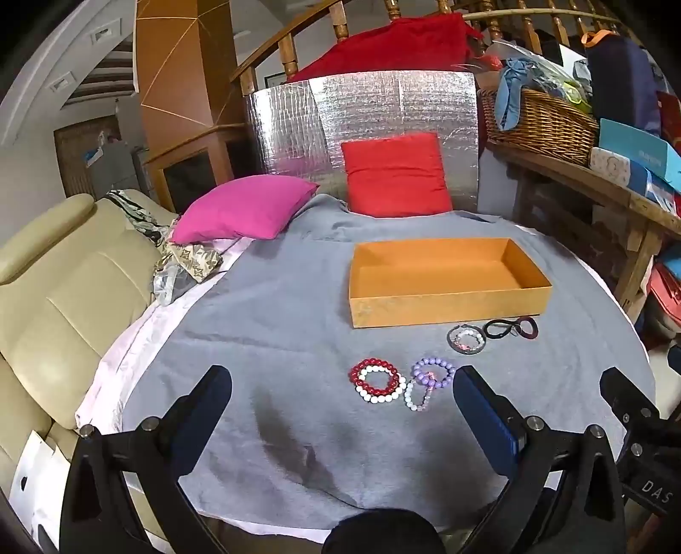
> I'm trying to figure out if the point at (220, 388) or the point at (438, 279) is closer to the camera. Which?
the point at (220, 388)
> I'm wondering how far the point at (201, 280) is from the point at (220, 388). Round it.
28 inches
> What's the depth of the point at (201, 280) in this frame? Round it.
28 inches
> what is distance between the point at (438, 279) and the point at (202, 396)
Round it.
20 inches
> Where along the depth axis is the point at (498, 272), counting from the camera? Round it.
20 inches
